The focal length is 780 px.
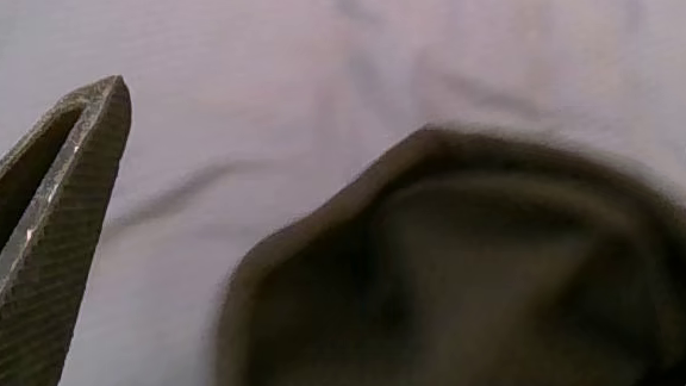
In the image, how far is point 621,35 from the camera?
516 millimetres

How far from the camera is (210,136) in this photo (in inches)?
16.13

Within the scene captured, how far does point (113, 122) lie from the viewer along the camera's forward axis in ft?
0.38

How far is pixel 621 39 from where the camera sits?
51.3 centimetres

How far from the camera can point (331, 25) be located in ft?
1.53

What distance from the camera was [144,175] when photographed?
0.39m

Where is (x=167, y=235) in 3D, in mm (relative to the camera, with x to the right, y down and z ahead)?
(-85, 20, 378)

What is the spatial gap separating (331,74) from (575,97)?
156 millimetres

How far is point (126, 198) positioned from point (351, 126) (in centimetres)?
12.8

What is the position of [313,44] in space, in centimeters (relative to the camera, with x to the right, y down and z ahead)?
(-1.7, -8.8, 45.7)

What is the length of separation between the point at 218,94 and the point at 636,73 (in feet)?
0.90

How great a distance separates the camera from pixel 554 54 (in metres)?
0.49

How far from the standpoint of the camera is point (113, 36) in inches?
16.93

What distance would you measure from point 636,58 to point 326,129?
0.23 m

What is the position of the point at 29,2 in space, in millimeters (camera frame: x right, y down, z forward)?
(-176, -107, 429)

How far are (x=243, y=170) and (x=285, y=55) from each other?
0.08 m

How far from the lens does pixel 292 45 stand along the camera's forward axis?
0.45 metres

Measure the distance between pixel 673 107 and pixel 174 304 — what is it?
336mm
